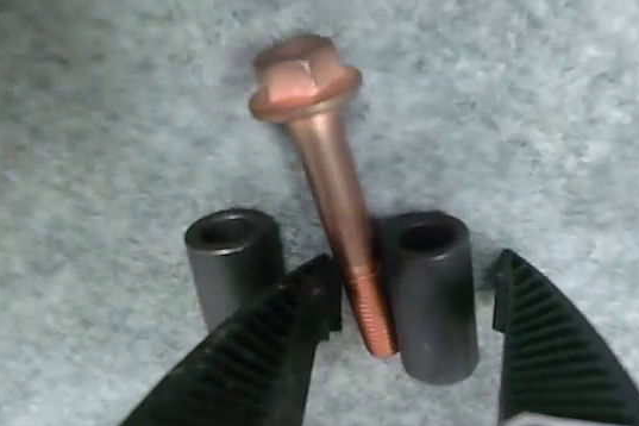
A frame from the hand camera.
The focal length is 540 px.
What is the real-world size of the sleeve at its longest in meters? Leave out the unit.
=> 0.04
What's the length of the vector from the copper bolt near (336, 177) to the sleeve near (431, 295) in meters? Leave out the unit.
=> 0.03
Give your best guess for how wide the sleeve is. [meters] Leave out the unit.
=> 0.02
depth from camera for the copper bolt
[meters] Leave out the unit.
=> 0.11
